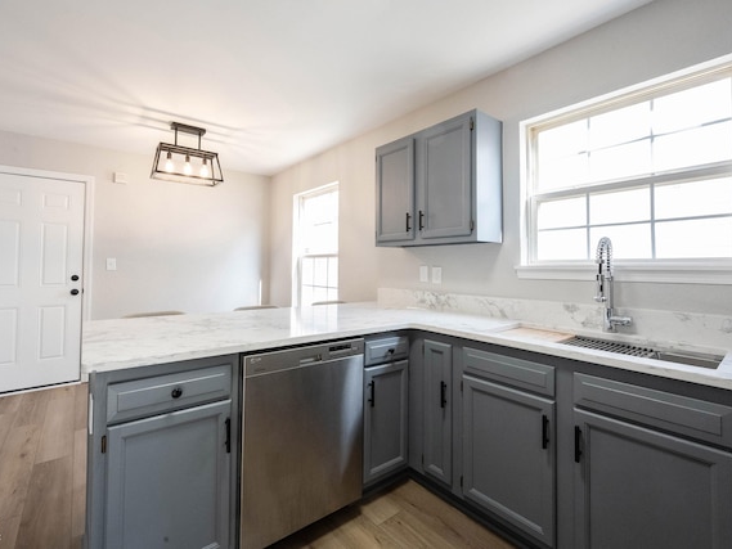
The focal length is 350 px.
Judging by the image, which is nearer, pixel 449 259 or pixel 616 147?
pixel 616 147

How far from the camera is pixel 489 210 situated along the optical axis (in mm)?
2186

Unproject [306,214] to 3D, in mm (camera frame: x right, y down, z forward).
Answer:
(-737, -753, 4406)

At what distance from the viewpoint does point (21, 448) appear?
2.36m

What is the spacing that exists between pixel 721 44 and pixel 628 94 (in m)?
0.35

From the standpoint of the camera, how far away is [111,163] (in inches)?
150

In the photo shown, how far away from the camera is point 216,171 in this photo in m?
4.45

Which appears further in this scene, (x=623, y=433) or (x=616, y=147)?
(x=616, y=147)

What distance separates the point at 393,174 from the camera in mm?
2562

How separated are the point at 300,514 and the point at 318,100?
2.68m

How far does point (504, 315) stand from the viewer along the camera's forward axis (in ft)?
7.31

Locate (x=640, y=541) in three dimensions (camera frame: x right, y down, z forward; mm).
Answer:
(929, 907, 1207)

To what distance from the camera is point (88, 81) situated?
2419 mm

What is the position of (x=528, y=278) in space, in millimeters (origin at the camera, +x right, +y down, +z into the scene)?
(977, 23, 2142)

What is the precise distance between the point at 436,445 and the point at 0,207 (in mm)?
4321

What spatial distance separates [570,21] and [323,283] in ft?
10.1

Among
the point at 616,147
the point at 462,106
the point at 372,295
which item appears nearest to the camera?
the point at 616,147

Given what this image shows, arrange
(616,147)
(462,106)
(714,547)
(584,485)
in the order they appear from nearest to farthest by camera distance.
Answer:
(714,547), (584,485), (616,147), (462,106)

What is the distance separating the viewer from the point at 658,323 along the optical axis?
1644 mm

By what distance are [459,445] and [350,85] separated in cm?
239

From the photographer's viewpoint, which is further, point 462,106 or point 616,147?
point 462,106

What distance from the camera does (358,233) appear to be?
3445mm

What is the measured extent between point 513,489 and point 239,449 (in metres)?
1.20
